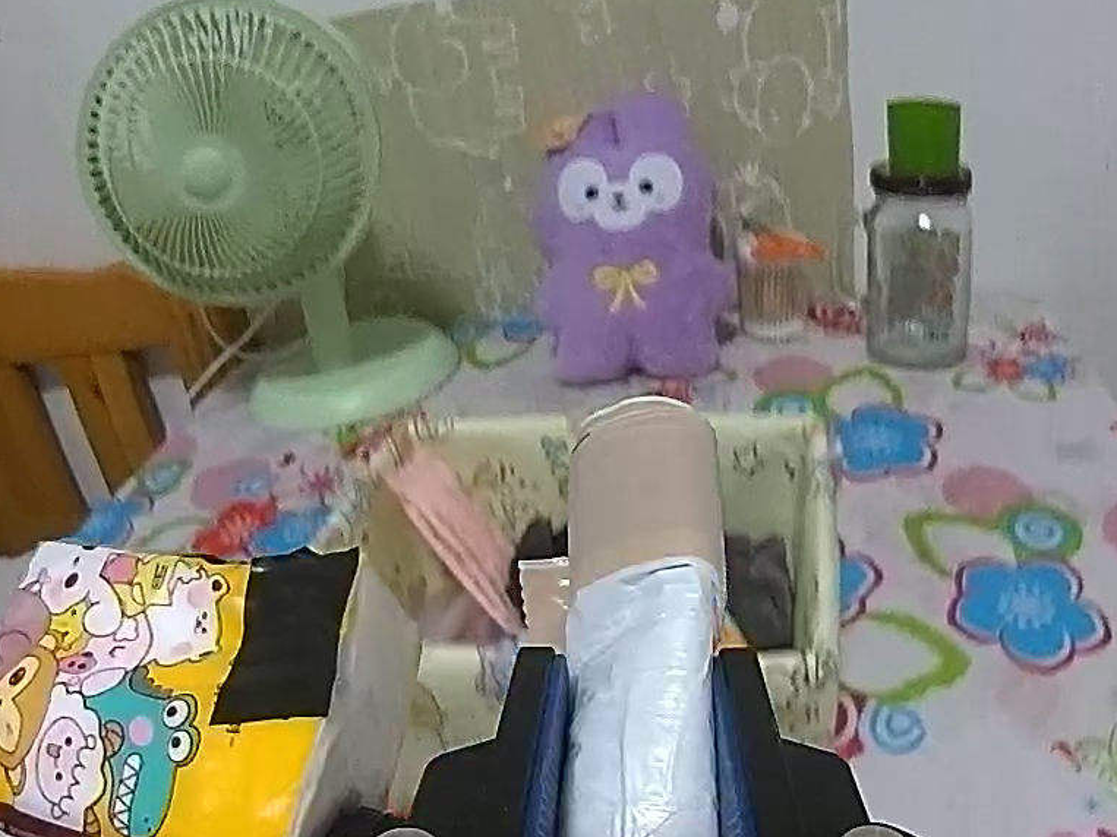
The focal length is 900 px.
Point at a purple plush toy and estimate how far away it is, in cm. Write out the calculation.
Location: (636, 288)
Opposite edges: (539, 242), (708, 232)
Apparent size = √((708 - 539)² + (242 - 232)²) = 169 px
Real size ≈ 12.3 cm
Distance from the camera = focal length × real size / apparent size = 900 × 12.3 / 169 = 65.5 cm
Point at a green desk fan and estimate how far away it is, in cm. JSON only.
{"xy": [229, 130], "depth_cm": 48.4}
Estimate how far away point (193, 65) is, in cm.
46.6
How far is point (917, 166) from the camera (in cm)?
55.9
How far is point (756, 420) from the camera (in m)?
0.383
